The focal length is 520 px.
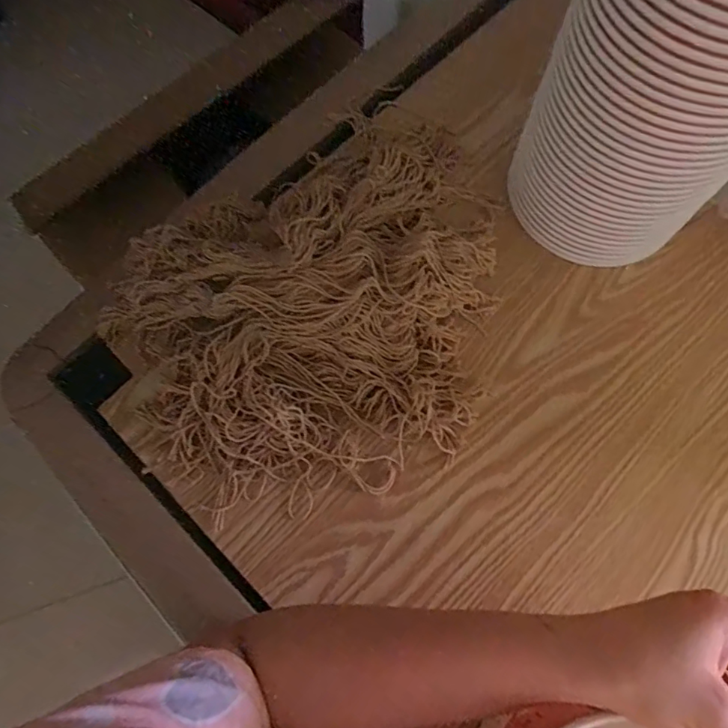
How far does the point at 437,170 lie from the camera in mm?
489

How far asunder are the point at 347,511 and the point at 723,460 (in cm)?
30.8

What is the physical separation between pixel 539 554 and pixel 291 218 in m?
0.331

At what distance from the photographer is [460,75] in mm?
560

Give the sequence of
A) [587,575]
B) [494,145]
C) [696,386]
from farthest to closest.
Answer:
[494,145], [696,386], [587,575]

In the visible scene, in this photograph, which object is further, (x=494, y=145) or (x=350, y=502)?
(x=494, y=145)

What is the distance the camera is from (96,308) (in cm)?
43.9

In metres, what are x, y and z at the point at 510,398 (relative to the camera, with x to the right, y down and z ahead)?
(0.123, 0.029, 0.439)

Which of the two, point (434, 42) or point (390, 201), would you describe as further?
point (434, 42)

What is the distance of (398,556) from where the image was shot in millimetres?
407

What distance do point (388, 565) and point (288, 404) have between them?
14.7 cm

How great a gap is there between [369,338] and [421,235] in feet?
0.328

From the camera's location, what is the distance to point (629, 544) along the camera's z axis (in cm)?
40.6

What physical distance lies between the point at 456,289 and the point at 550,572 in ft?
0.776

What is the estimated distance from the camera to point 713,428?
43.1 centimetres

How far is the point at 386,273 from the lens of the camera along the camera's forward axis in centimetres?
42.0

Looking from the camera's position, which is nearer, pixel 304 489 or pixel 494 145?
pixel 304 489

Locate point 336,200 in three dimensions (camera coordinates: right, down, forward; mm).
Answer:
(-23, -140, 446)

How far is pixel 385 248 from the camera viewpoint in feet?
1.422

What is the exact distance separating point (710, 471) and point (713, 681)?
0.229 metres

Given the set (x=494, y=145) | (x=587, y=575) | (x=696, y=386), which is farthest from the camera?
(x=494, y=145)

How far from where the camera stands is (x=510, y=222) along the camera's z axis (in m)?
0.495

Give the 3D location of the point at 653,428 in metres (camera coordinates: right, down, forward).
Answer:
(0.239, 0.054, 0.432)
